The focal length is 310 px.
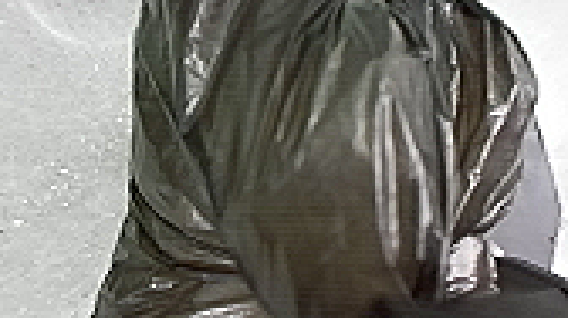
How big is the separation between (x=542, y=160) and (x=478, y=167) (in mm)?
580

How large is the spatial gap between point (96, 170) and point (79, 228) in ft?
0.34

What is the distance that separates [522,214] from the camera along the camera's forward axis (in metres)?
0.53

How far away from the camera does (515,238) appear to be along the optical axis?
516 millimetres

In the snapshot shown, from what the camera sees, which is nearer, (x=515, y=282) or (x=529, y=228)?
(x=515, y=282)

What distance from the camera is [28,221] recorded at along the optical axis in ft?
1.67

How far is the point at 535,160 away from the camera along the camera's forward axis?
0.55 m

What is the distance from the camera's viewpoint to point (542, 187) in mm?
546

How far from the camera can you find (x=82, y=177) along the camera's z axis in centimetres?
54.2

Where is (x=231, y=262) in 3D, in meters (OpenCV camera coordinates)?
(-0.023, 0.045, 0.134)

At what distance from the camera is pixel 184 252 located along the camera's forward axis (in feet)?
0.47

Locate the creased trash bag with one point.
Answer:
(312, 170)

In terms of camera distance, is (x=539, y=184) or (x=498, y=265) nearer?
(x=498, y=265)

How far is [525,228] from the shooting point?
52.4cm

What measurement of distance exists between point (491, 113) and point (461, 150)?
21mm

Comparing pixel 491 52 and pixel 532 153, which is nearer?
pixel 491 52

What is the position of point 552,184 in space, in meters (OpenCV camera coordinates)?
(0.485, 0.046, 0.552)

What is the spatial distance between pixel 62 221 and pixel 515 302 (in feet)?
2.07
